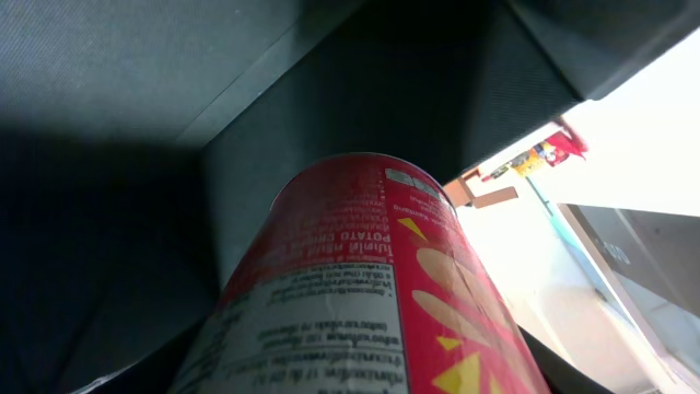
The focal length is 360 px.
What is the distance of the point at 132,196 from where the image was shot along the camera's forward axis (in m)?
0.16

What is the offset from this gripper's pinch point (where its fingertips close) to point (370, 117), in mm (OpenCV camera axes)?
(8, -65, 44)

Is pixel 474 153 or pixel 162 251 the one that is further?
pixel 162 251

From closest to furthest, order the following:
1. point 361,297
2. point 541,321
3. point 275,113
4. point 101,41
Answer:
1. point 361,297
2. point 101,41
3. point 275,113
4. point 541,321

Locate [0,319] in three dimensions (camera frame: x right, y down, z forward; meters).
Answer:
(-0.107, 0.037, 0.107)

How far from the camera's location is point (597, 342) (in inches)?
107.91

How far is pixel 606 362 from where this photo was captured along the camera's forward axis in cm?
271.4

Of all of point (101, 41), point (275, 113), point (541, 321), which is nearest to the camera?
point (101, 41)

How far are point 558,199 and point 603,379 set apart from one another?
184.5 centimetres

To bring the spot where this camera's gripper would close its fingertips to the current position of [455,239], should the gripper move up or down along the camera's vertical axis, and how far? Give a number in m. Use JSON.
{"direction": "up", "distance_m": 0.024}

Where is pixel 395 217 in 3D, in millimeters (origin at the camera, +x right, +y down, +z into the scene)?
(9, 4, 79)

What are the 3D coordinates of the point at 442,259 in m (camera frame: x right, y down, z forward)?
(0.018, 0.013, 0.072)

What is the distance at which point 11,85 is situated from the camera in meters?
0.09

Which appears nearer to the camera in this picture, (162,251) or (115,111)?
(115,111)

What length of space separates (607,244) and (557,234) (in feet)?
3.35

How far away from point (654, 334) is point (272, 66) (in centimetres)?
250.5

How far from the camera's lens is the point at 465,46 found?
0.12m

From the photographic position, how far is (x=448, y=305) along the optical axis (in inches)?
2.45

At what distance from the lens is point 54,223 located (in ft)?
0.44

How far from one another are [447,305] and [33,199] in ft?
0.51

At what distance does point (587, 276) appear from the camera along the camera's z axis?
2744mm

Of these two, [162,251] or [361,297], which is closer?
[361,297]

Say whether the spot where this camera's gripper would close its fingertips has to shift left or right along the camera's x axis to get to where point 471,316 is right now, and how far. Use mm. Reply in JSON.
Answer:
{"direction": "right", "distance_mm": 22}

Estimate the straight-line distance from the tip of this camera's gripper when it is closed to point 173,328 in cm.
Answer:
9.1

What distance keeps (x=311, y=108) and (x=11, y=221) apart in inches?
4.51

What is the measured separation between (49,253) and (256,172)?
8.0 cm

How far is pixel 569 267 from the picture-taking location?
111.12 inches
